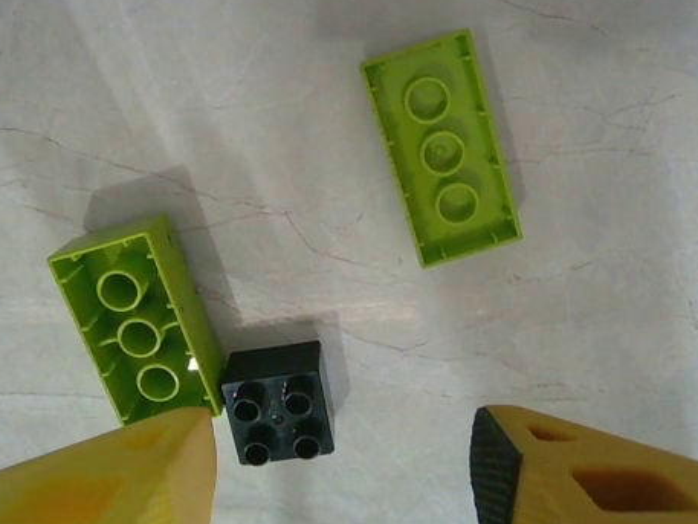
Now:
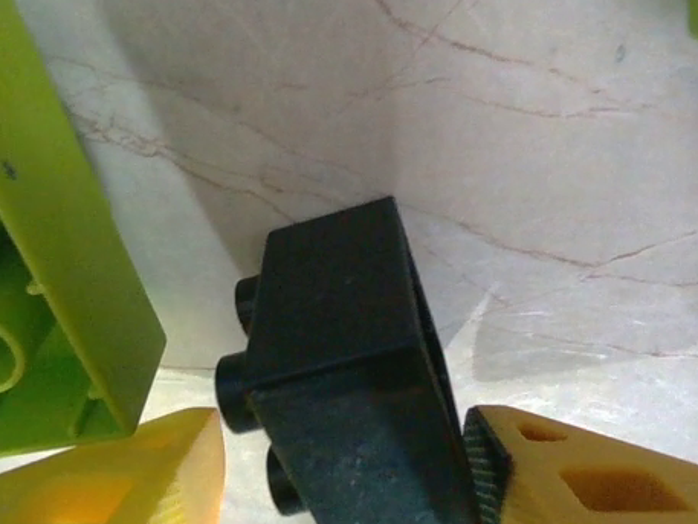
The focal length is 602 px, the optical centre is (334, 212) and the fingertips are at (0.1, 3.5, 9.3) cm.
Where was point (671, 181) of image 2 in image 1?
[431, 312]
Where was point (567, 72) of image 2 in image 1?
[381, 268]
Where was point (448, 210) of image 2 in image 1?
[339, 324]
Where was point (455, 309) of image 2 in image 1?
[345, 371]
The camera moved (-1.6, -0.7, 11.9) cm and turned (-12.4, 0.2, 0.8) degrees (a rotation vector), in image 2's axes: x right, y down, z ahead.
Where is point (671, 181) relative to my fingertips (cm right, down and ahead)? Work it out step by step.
In image 1: (431, 312)
Lens distortion: small
Corrected for the turn = (431, 312) rotated by (12.4, -0.2, -0.8) degrees = (428, 179)
Disparity in x = 428 − 671 = -243 px
Pixels from centre = 428 − 334 = 94 px
Depth = (focal length × move right − pixels from centre × move ahead) ÷ disparity = (602 × (-1.6) − 94 × 11.9) ÷ (-243) = (-963.2 − 1118.6) ÷ (-243) = -2081.8 ÷ (-243) = 8.6 cm
Right of the camera = (x − centre x) × depth ÷ focal length = (671 − 334) × 8.6 ÷ 602 = 4.8 cm
Down from the camera = (y − centre y) × depth ÷ focal length = (181 − 212) × 8.6 ÷ 602 = -0.4 cm
Offset = (right, down, depth) − fingertips = (4.8, -0.4, 8.6) − (0.1, 3.5, 9.3) = (4.7, -3.9, -0.7) cm
Between the fingers? no
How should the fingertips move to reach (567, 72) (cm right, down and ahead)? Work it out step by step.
In image 1: (381, 268)
Lens distortion: small
Corrected for the turn = (381, 268) rotated by (12.4, -0.2, -0.8) degrees = (379, 137)
Disparity in x = 379 − 567 = -188 px
Pixels from centre = 379 − 334 = 45 px
Depth = (focal length × move right − pixels from centre × move ahead) ÷ disparity = (602 × (-1.6) − 45 × 11.9) ÷ (-188) = (-963.2 − 535.5) ÷ (-188) = -1498.7 ÷ (-188) = 8.0 cm
Right of the camera = (x − centre x) × depth ÷ focal length = (567 − 334) × 8.0 ÷ 602 = 3.1 cm
Down from the camera = (y − centre y) × depth ÷ focal length = (72 − 212) × 8.0 ÷ 602 = -1.9 cm
Offset = (right, down, depth) − fingertips = (3.1, -1.9, 8.0) − (0.1, 3.5, 9.3) = (3.0, -5.4, -1.3) cm
Between the fingers? no
